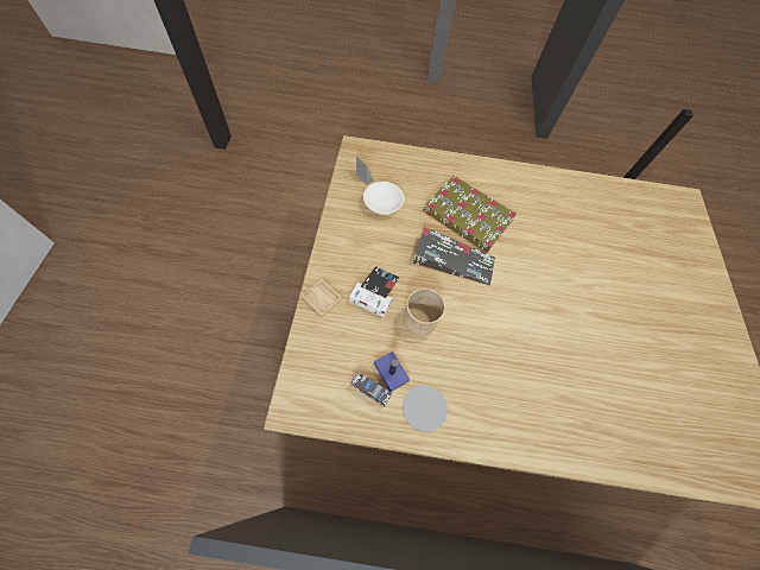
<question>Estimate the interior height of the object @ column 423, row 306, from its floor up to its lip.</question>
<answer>0.07 m</answer>
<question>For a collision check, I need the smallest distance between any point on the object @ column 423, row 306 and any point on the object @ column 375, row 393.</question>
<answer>0.15 m</answer>
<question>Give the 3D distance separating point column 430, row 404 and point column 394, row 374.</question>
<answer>0.10 m</answer>
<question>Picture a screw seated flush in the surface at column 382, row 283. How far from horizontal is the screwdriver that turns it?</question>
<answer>68°</answer>
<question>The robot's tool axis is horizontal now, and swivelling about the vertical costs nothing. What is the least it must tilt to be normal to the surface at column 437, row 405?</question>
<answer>90°</answer>
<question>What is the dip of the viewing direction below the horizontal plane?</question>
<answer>62°</answer>
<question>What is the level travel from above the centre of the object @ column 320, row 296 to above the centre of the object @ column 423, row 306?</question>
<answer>0.24 m</answer>
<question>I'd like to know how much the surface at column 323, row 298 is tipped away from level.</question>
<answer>1°</answer>
